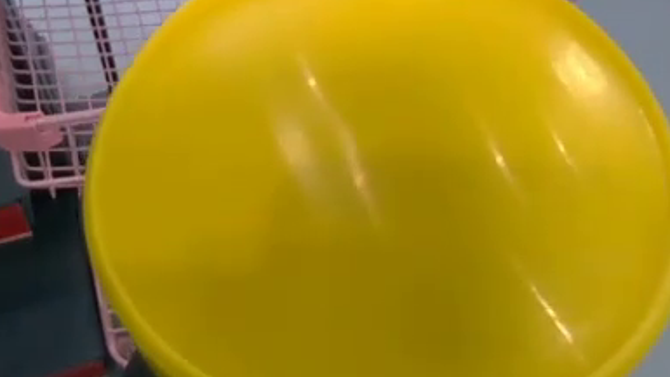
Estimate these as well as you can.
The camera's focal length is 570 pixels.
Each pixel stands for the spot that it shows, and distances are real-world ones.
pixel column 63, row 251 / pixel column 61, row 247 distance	0.7 centimetres
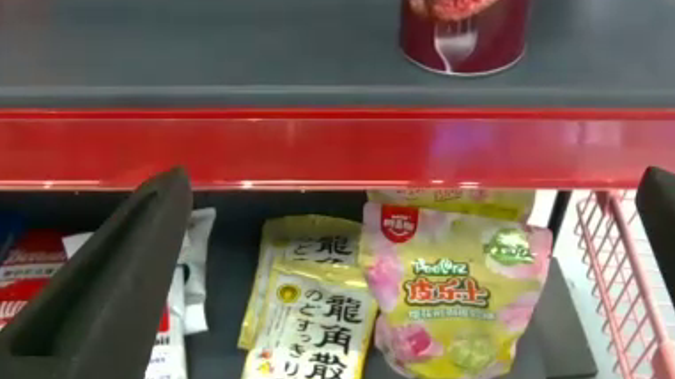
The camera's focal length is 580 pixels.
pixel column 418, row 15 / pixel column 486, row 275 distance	30.1 centimetres
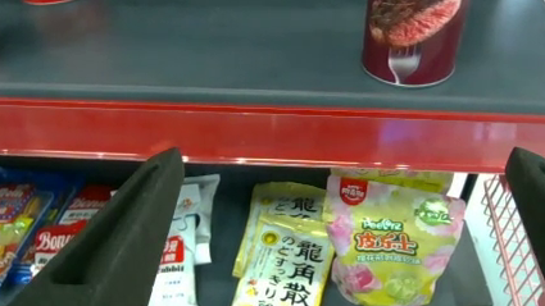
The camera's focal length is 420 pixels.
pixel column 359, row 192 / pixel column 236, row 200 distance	29.1 centimetres
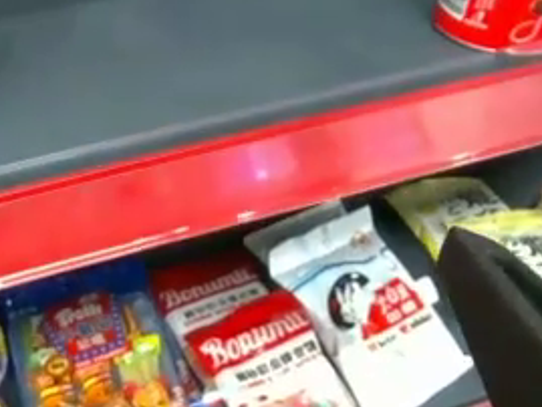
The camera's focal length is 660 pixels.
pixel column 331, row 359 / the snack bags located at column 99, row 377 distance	23.5 centimetres
